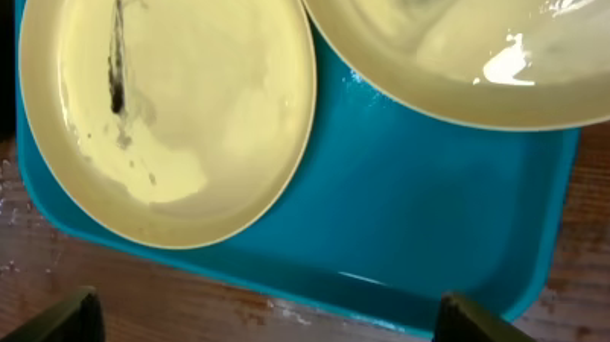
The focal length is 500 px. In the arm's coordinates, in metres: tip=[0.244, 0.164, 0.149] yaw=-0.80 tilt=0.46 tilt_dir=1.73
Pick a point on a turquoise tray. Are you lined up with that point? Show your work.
Turquoise tray: pixel (414, 215)
Going straight down, the gripper lands at: (389, 157)
Gap right in the image ~ 0.012 m
Gap up in the image ~ -0.027 m
Image right, in the arm's axes = (cos(yaw), sin(yaw)) = (cos(-0.80), sin(-0.80)) = (0.697, -0.717)
Image up, in the arm's axes = (-sin(yaw), cos(yaw)) = (0.717, 0.697)
Move = gap right * image right + gap up * image up = 0.012 * (0.697, -0.717) + (-0.027) * (0.717, 0.697) = (-0.011, -0.027) m
Target = tip + move = (0.244, 0.164) + (-0.011, -0.027) = (0.233, 0.137) m
Distance to move = sqrt((-0.011)**2 + (-0.027)**2) = 0.029 m
Lined up (within 0.02 m)? 0.029 >= 0.02, so no
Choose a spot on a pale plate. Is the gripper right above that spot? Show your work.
Pale plate: pixel (174, 166)
Going straight down, the gripper lands at: (389, 157)
Gap right in the image ~ -0.120 m
Gap up in the image ~ -0.016 m
Image right, in the arm's axes = (cos(yaw), sin(yaw)) = (cos(-0.80), sin(-0.80)) = (0.697, -0.717)
Image up, in the arm's axes = (-sin(yaw), cos(yaw)) = (0.717, 0.697)
Move = gap right * image right + gap up * image up = -0.120 * (0.697, -0.717) + (-0.016) * (0.717, 0.697) = (-0.095, 0.075) m
Target = tip + move = (0.244, 0.164) + (-0.095, 0.075) = (0.149, 0.239) m
Distance to move = sqrt((-0.095)**2 + 0.075**2) = 0.121 m
Lined up (within 0.02 m)? 0.121 >= 0.02, so no
